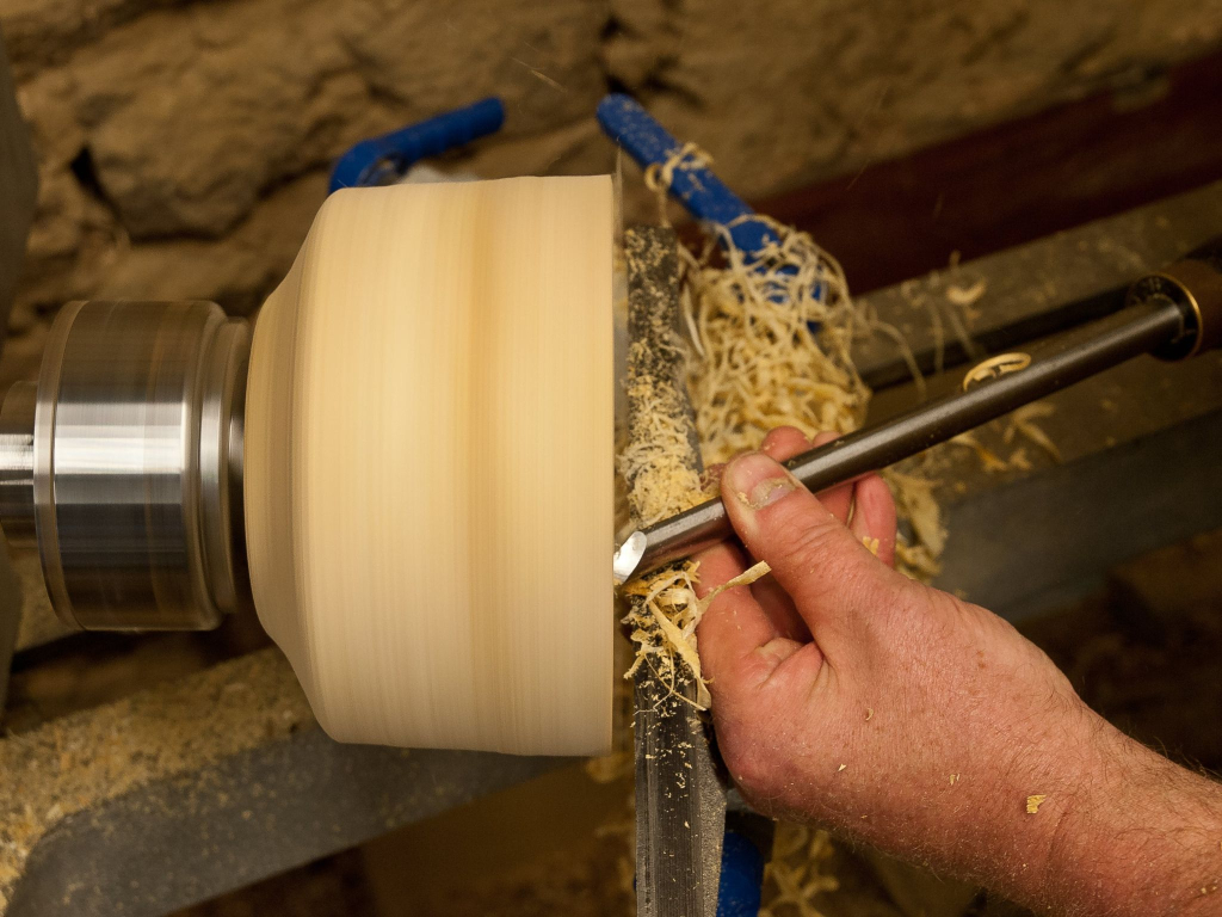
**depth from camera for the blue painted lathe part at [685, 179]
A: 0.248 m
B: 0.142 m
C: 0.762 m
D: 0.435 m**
D

